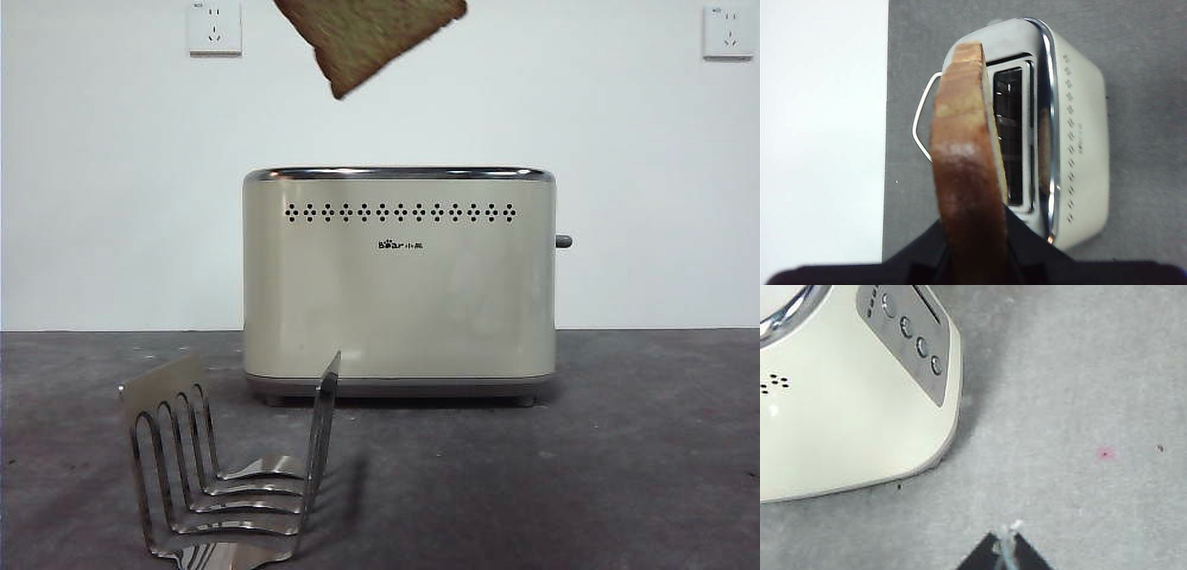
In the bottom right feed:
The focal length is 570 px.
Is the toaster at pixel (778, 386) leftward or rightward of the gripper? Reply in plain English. The toaster at pixel (778, 386) is positioned to the gripper's left.
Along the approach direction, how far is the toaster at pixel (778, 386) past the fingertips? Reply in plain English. The fingertips would draw even with the toaster at pixel (778, 386) after a forward move of 186 millimeters.
